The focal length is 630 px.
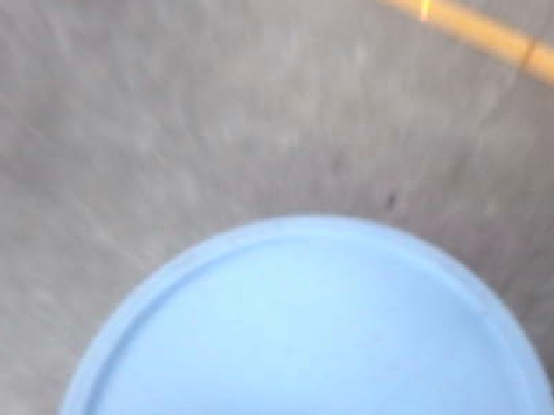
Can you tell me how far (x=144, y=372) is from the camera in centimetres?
7.4

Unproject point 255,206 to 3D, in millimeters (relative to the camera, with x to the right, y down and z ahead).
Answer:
(-8, 0, 232)

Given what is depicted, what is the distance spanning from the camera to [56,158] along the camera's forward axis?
26.4 cm

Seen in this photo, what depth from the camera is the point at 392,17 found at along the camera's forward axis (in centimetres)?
23.2

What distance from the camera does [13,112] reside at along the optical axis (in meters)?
0.276

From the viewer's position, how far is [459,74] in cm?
21.9

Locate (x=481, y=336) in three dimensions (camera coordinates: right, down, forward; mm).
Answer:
(23, 15, 69)

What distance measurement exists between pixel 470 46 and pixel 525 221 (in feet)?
0.213

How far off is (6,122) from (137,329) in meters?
0.226

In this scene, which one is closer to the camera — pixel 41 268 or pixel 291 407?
pixel 291 407

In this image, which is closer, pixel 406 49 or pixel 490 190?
pixel 490 190

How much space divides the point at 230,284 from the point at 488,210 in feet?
0.488

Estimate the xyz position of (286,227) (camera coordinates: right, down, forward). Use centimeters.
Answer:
(0.1, 0.2, 7.8)

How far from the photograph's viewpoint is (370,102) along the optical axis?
0.227 m

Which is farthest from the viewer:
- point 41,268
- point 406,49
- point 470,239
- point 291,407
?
point 41,268

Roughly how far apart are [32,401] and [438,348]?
21.1 cm

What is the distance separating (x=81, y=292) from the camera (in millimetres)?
245

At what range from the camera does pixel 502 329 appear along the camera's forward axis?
6.9 cm

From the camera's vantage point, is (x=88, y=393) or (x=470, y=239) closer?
(x=88, y=393)

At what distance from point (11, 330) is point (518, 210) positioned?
192 millimetres

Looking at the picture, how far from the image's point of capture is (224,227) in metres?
0.233

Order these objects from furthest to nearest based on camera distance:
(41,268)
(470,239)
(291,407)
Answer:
(41,268) → (470,239) → (291,407)

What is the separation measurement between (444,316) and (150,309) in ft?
0.114
